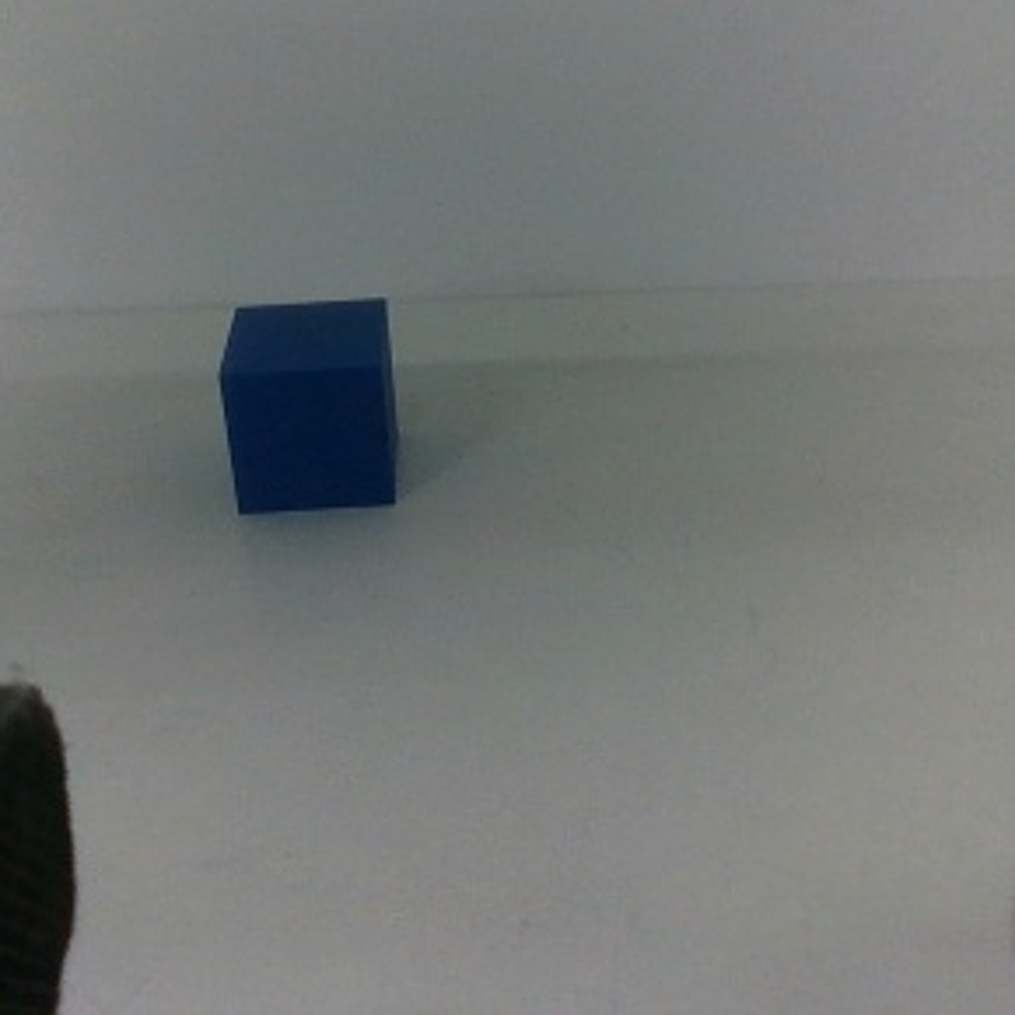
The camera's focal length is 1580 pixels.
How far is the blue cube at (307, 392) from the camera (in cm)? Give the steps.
Physical size ≈ 6.6 cm
Opposite edges: (302, 306), (316, 509)
Size in pixels = √((316 - 302)² + (509 - 306)²) = 203 px
Distance from the camera = focal length · physical size / size in pixels = 1580 · 6.6 / 203 = 51.4 cm
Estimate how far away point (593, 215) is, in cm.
65.2
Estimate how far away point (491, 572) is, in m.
0.48
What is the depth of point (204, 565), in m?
0.48
